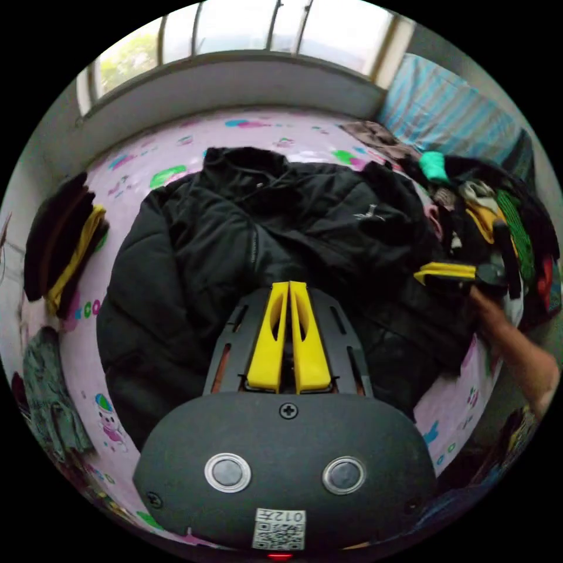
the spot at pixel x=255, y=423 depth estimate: 42 mm
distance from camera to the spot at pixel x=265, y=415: 44 mm
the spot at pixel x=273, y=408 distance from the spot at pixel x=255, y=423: 8 mm
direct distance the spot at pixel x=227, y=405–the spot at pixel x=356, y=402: 45 mm
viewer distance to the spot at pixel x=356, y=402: 46 mm
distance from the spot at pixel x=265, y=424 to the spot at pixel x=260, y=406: 7 mm
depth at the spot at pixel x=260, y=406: 47 mm
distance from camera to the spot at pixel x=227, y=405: 46 mm
